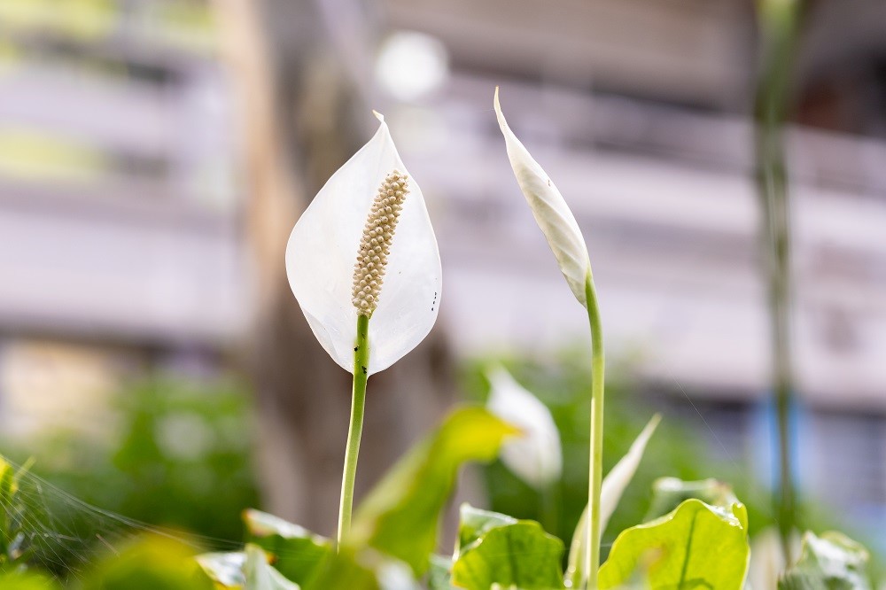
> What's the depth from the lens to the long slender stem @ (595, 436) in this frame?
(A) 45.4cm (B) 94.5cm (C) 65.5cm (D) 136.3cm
C
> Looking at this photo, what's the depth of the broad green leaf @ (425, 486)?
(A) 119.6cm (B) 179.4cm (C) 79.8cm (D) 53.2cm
D
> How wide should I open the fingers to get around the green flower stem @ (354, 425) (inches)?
0.2in.
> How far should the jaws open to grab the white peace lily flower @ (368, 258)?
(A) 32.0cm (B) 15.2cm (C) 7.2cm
C
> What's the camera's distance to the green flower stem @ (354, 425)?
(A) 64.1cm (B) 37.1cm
A
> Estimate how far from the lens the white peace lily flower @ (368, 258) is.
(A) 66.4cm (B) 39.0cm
A
